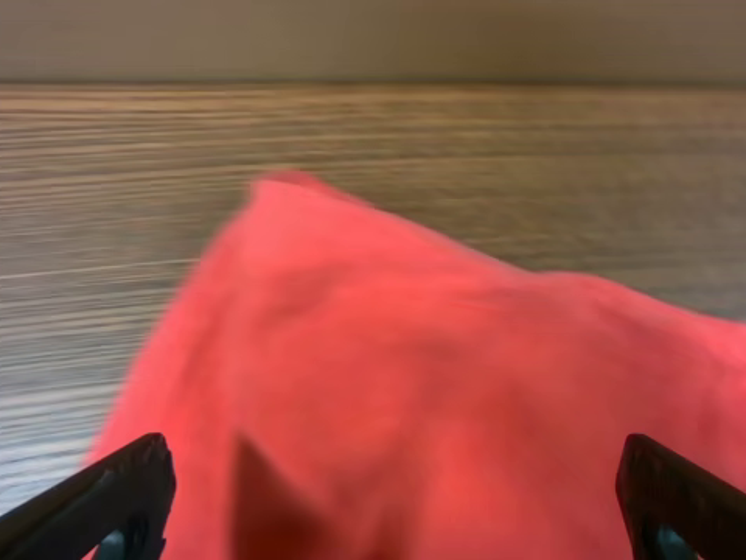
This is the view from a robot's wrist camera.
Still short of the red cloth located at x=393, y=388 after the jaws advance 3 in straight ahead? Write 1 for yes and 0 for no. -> 0
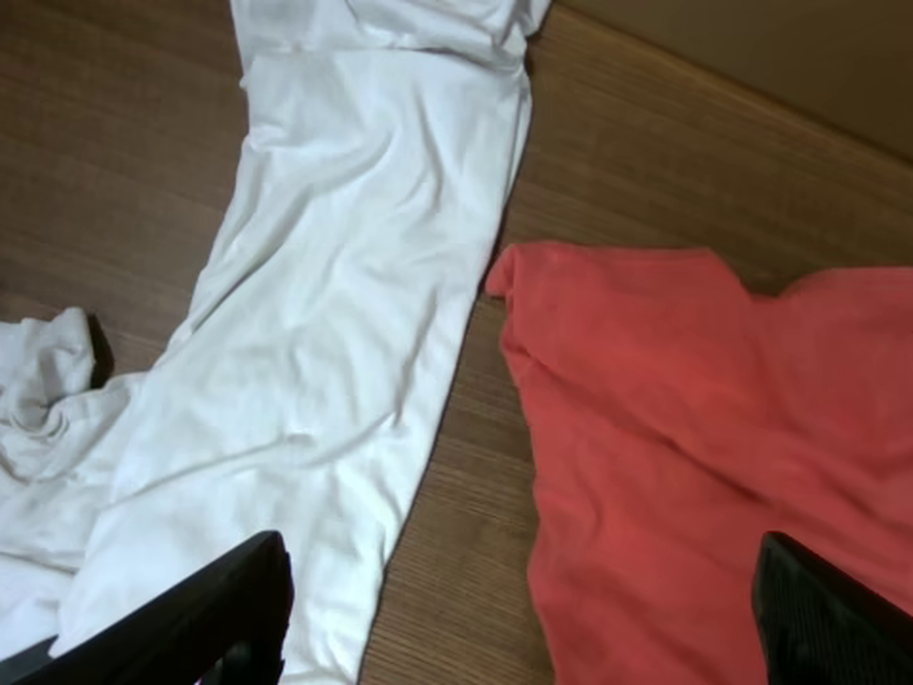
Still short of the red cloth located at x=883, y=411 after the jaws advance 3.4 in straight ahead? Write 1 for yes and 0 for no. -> 1
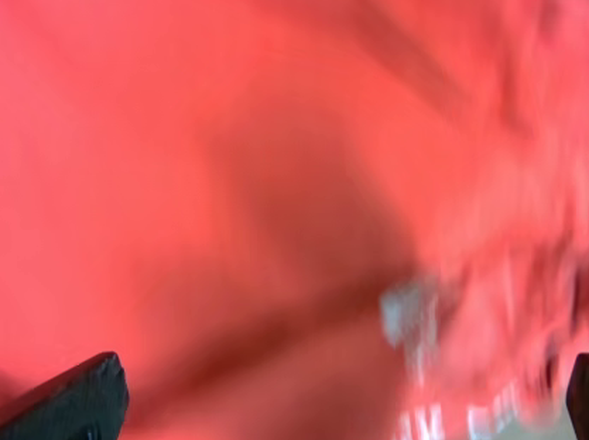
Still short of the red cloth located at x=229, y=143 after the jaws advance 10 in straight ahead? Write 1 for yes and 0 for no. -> 0
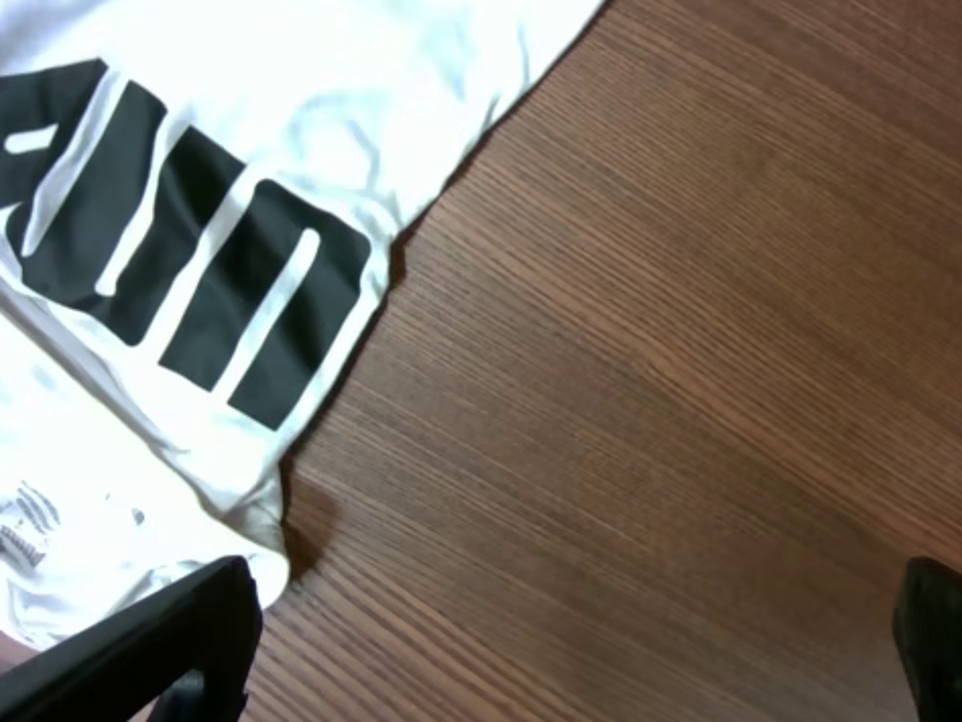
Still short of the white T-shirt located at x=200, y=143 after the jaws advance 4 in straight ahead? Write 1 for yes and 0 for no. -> 1
